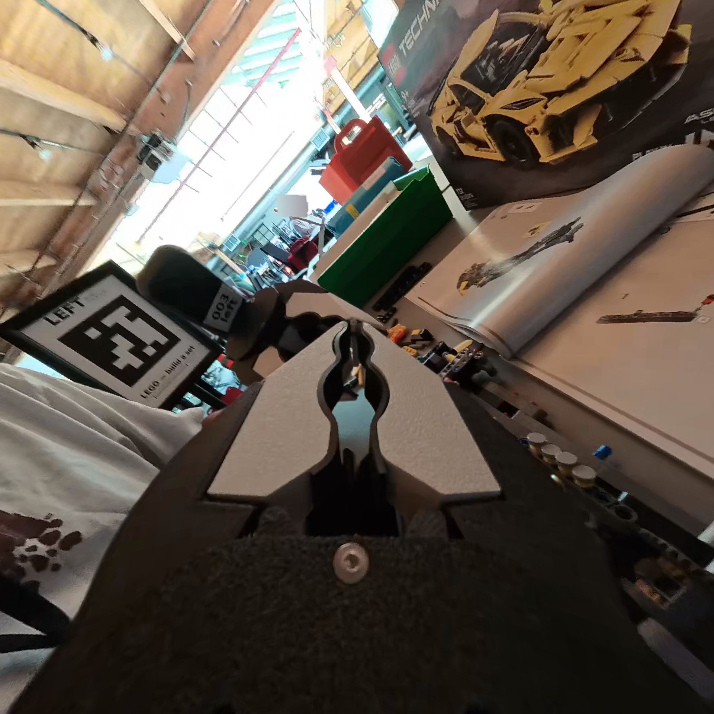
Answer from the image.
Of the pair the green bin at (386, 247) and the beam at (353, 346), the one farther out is the green bin.
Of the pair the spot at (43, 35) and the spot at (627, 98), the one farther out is the spot at (43, 35).
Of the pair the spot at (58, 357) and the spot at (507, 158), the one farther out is the spot at (58, 357).
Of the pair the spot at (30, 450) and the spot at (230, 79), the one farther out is the spot at (230, 79).
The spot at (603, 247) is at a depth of 21.9 centimeters.
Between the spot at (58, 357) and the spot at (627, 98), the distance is 87.3 centimeters.
